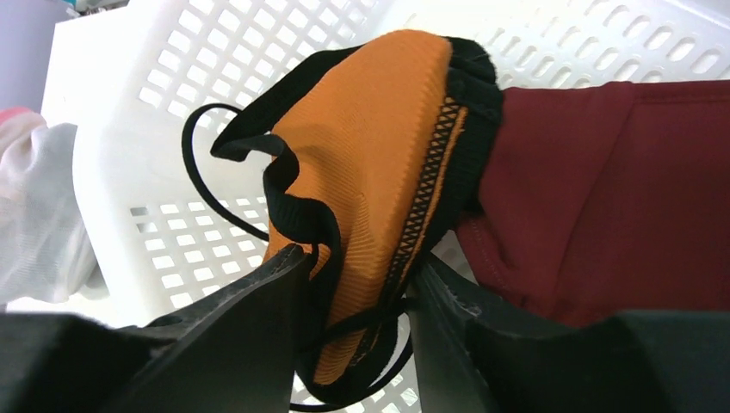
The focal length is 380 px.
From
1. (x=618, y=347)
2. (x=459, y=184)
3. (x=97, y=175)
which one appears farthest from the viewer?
(x=97, y=175)

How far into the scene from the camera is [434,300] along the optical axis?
9.6cm

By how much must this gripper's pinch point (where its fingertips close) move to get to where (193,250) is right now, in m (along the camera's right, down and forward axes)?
(-0.076, 0.003, 0.024)

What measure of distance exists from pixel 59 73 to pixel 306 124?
47.9 centimetres

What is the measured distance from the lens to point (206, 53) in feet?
0.602

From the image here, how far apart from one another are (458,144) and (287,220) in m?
0.061

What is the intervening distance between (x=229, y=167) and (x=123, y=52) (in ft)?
0.243

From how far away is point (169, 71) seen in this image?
0.178 metres

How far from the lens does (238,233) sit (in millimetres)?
194

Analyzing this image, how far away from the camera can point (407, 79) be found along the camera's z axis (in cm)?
10.5

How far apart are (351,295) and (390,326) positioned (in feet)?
0.070

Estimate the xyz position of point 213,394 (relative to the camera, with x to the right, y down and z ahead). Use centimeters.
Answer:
(-2.5, 3.1, 6.2)

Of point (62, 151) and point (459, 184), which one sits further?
point (62, 151)

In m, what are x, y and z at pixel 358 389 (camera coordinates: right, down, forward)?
(-0.001, 0.065, 0.133)

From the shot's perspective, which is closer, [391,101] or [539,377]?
[539,377]

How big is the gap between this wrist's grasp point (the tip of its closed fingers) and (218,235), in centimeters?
7.9

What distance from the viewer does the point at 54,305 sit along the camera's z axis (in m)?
0.398

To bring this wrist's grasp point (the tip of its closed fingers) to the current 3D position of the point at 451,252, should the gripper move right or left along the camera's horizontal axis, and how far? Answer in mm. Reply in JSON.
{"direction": "right", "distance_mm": 44}

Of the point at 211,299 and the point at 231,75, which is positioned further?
the point at 231,75

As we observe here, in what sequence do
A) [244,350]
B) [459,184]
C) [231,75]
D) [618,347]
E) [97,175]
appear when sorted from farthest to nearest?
[231,75] → [97,175] → [459,184] → [244,350] → [618,347]

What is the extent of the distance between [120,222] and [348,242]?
109mm

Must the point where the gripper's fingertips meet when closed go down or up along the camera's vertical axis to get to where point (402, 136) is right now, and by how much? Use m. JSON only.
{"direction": "up", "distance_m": 0.038}

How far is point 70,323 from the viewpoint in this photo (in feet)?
0.112

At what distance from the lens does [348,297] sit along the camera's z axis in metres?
0.120

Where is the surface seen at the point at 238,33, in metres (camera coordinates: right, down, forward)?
(-0.062, -0.086, 0.185)

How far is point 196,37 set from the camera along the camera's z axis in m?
0.176

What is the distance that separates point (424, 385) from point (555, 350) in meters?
0.077
